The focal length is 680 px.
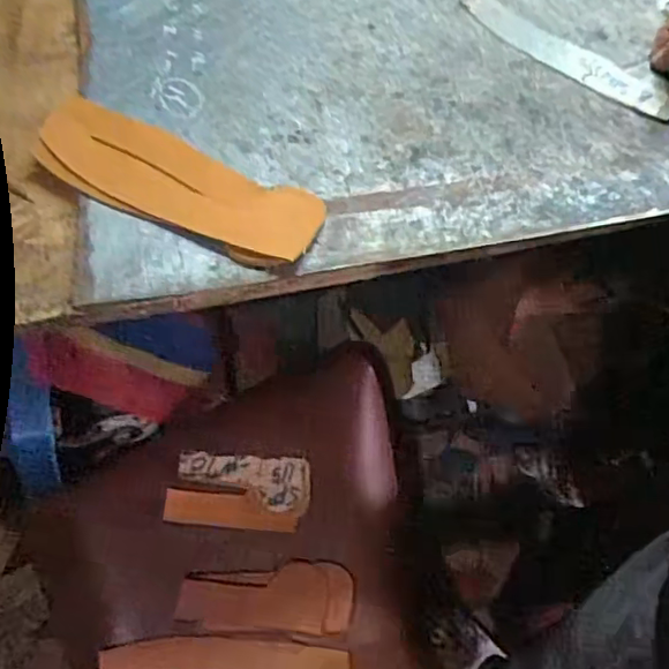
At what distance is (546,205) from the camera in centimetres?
48.6

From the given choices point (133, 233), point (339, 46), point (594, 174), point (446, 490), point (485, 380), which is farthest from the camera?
point (446, 490)

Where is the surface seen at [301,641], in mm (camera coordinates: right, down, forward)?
(-29, 273, 605)

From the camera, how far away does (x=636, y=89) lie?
1.788ft

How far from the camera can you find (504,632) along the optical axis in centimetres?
111.7

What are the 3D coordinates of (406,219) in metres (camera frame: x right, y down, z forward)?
(0.050, -0.080, 0.477)

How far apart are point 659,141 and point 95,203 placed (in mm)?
421

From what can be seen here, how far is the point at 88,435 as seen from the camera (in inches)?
27.60

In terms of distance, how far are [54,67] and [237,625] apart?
0.496m

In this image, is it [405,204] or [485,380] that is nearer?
[405,204]

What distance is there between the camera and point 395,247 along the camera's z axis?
18.24 inches

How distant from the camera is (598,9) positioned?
616mm

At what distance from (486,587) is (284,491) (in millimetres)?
719

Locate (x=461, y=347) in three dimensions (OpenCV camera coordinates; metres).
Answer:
(0.188, 0.020, 1.008)

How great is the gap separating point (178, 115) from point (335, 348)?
512 millimetres

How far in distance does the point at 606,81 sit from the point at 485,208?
172mm

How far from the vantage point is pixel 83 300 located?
43.2cm

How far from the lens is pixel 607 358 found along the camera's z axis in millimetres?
1031

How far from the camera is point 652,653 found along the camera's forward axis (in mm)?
488

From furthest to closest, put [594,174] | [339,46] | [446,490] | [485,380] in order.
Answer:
[446,490]
[485,380]
[339,46]
[594,174]

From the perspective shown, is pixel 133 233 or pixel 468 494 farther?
pixel 468 494

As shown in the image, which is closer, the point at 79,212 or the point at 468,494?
the point at 79,212

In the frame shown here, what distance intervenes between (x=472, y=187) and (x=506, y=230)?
0.148 feet
